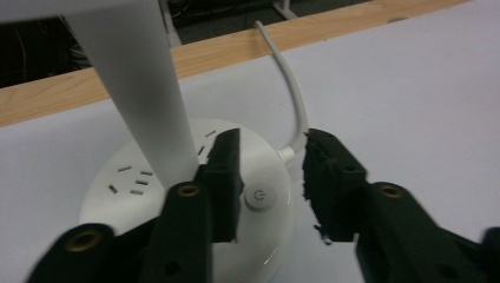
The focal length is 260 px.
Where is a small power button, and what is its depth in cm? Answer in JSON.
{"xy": [260, 191], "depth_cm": 14.0}
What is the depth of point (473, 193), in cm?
17.1
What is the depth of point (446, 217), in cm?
16.1
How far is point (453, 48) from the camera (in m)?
0.282
